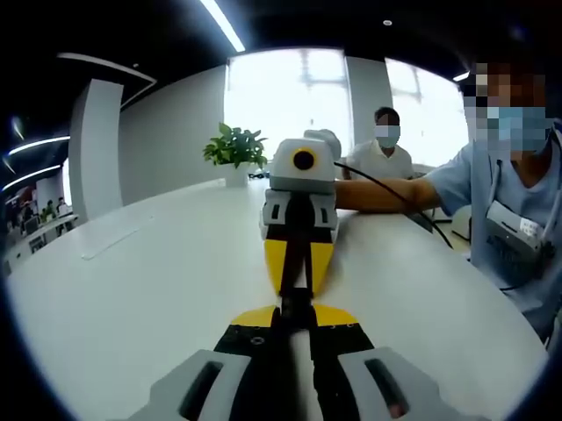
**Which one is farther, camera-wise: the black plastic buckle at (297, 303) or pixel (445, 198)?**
pixel (445, 198)

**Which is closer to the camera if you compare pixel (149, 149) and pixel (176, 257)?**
pixel (176, 257)

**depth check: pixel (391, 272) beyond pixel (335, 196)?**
no

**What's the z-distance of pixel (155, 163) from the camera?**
235.5 cm

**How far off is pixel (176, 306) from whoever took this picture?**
12.9 cm

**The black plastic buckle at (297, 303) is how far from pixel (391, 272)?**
10.8 cm

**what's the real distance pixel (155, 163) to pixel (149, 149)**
30.8 cm

